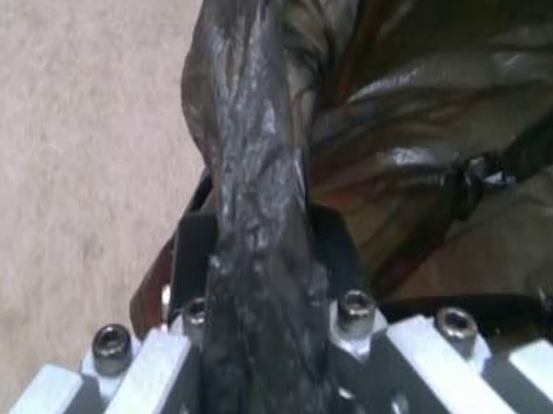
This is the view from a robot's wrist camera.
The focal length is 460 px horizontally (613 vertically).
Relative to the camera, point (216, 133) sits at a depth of 11 cm.
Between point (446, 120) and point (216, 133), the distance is 11 cm.
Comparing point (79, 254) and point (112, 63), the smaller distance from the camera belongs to point (79, 254).
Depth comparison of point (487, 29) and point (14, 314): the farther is point (14, 314).
